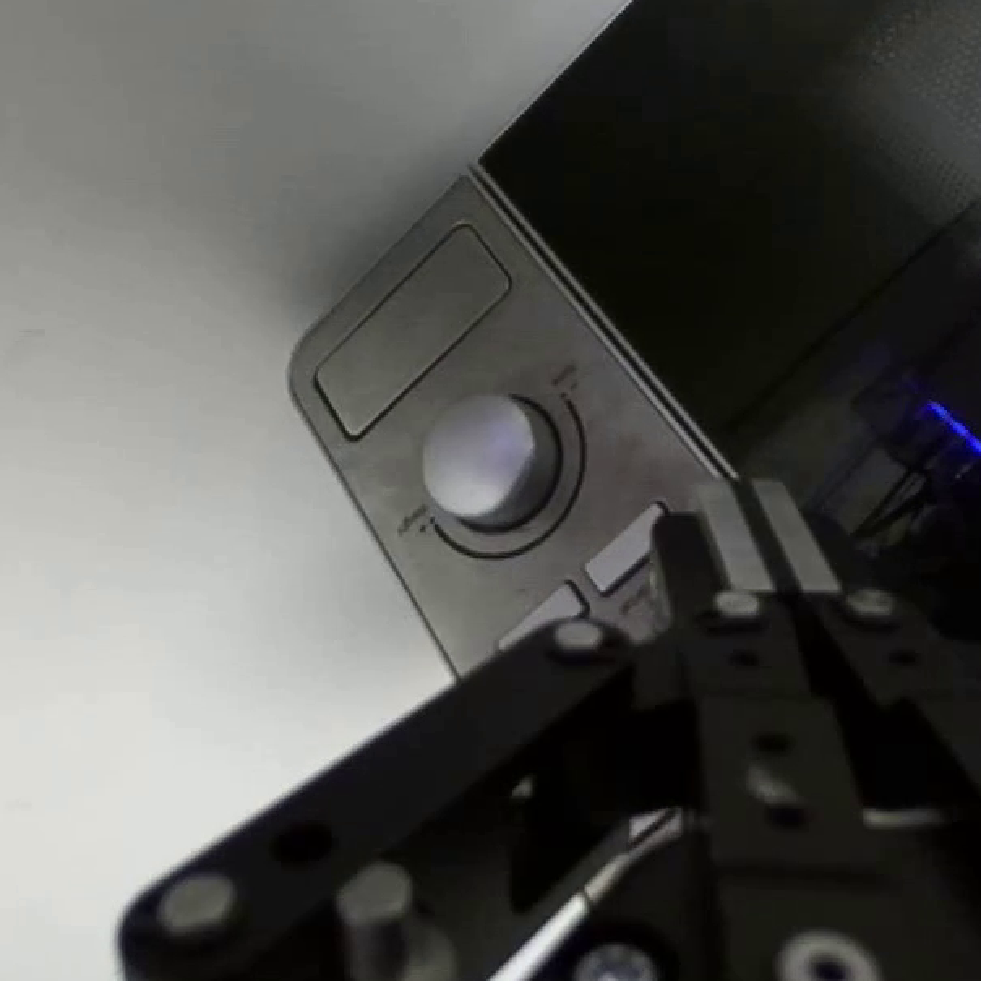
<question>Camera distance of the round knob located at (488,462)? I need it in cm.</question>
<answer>25.1 centimetres.</answer>
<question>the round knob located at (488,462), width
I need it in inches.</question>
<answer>1.3 inches.</answer>
